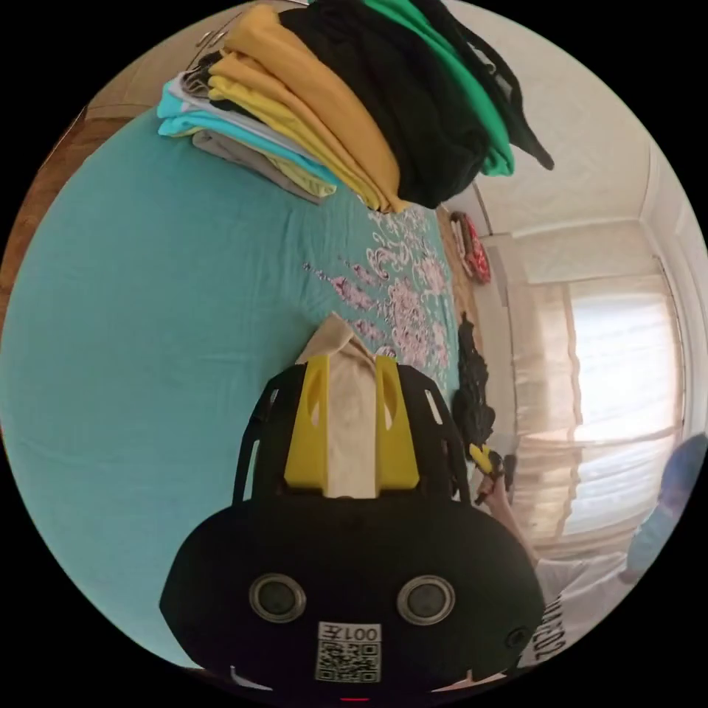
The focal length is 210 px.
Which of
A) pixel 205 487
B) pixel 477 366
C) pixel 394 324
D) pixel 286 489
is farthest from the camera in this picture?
pixel 477 366

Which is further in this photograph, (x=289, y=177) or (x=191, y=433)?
(x=289, y=177)

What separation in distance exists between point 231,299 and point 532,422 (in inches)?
92.26

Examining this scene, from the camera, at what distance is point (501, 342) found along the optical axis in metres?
1.738

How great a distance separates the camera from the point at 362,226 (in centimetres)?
43.5

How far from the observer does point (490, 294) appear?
1.806 meters

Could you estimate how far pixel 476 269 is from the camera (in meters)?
1.594

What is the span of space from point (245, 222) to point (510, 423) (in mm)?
2321

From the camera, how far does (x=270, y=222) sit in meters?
0.251

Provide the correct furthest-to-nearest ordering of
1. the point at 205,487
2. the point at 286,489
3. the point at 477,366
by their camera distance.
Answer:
the point at 477,366 → the point at 205,487 → the point at 286,489

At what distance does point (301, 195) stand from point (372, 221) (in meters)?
0.234

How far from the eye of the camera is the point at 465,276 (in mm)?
1569

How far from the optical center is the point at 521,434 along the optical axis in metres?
1.563

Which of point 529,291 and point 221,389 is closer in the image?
point 221,389

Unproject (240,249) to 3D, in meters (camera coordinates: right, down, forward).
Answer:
(-0.146, -0.137, 0.214)

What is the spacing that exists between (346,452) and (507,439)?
7.168 feet

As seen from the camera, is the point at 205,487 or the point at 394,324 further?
the point at 394,324

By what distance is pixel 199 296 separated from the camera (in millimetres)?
175

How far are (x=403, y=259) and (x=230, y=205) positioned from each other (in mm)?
489

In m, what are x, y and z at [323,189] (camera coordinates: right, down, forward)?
(-0.059, -0.303, 0.294)

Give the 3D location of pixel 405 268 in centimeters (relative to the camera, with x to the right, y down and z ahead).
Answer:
(14.5, -27.4, 57.6)

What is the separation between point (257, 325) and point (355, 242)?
0.297m

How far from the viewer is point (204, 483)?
0.150 m
